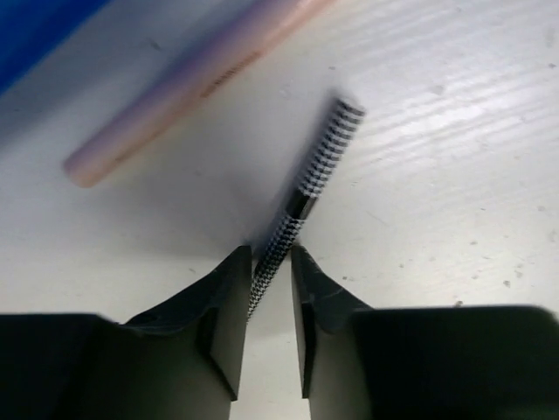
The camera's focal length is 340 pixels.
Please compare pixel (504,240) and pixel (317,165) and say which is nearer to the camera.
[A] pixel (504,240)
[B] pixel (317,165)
B
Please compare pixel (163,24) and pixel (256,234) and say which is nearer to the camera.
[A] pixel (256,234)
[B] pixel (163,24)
B
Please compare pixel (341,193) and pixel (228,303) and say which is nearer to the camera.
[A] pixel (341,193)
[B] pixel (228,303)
B
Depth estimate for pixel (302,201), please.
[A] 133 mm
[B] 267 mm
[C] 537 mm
A
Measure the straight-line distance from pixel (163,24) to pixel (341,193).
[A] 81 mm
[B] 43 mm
A
